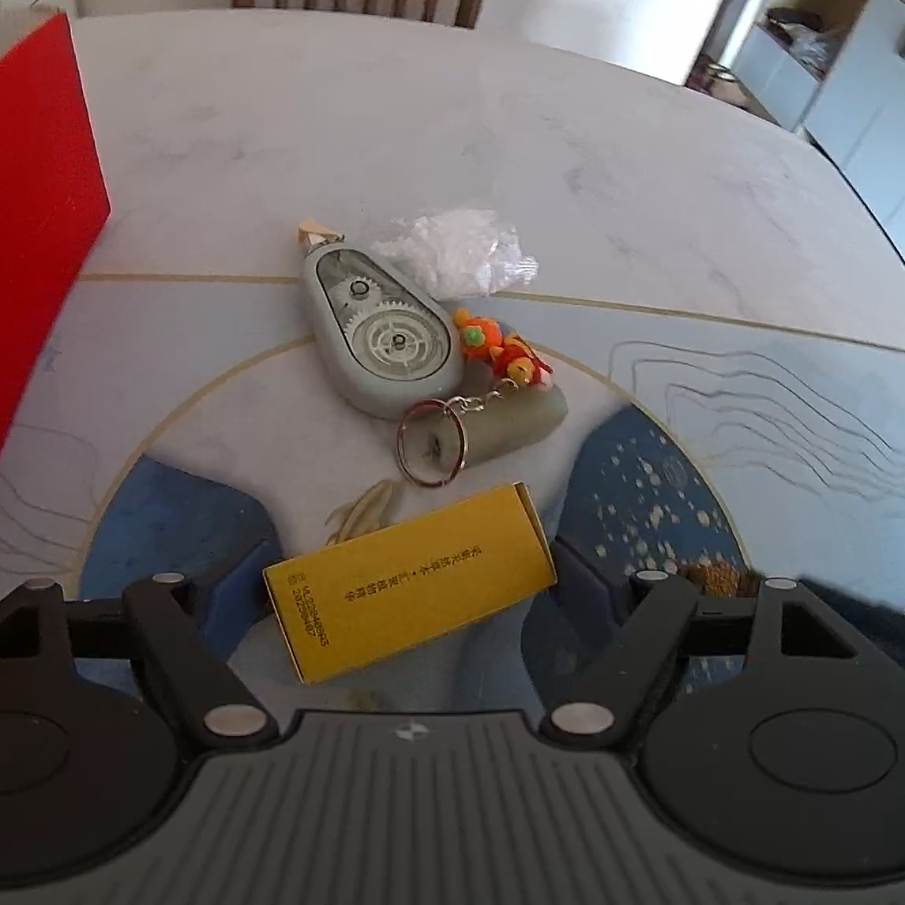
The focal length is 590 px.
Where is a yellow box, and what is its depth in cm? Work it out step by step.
Position in the image: (407, 580)
Opposite edges: (391, 525), (432, 640)
Apparent size = √((432 - 391)² + (640 - 525)²) = 122 px
Actual size ≈ 2.9 cm
Distance from the camera = focal length × actual size / apparent size = 590 × 2.9 / 122 = 14.0 cm
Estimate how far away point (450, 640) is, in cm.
17.5
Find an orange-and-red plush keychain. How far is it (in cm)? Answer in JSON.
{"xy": [499, 351], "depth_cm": 20.0}
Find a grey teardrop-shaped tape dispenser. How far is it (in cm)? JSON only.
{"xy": [381, 332], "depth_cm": 21.5}
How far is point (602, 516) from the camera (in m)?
0.206
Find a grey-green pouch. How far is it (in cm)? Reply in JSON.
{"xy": [514, 422], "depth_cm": 19.8}
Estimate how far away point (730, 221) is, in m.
0.325
